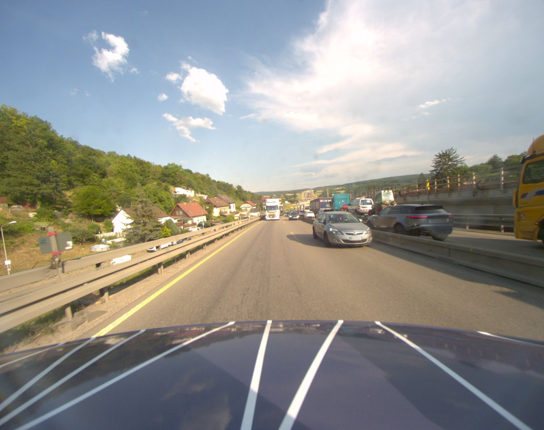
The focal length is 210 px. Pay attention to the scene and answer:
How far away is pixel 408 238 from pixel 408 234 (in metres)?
0.19

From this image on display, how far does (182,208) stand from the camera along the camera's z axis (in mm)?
68557

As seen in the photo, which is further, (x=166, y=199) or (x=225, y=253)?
(x=166, y=199)

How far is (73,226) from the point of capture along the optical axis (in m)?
38.8

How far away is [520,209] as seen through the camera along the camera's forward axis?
7418 mm

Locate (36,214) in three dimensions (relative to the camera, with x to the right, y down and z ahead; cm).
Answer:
(-4726, -12, 4177)

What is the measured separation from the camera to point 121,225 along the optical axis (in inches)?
1949

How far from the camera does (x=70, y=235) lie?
37057mm

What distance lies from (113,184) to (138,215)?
3971 centimetres

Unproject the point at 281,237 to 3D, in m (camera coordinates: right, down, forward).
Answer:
(0.60, 1.47, 13.51)

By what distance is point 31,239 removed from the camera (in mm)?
35819

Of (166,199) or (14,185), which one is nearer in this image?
(14,185)

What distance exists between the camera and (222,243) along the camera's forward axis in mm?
12100

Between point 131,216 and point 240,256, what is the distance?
1665 inches

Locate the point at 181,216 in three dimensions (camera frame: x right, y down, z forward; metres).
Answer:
(-29.60, 0.63, 68.62)

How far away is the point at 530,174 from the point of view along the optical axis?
6.89 m

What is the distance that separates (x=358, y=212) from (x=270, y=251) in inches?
621

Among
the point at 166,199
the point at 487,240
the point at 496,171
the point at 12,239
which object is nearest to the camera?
the point at 487,240

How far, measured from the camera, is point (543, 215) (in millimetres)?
6710

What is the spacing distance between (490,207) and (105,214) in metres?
72.2

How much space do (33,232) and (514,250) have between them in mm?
59437

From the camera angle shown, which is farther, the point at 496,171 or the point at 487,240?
the point at 496,171

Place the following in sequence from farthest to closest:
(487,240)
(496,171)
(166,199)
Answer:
(166,199) → (496,171) → (487,240)
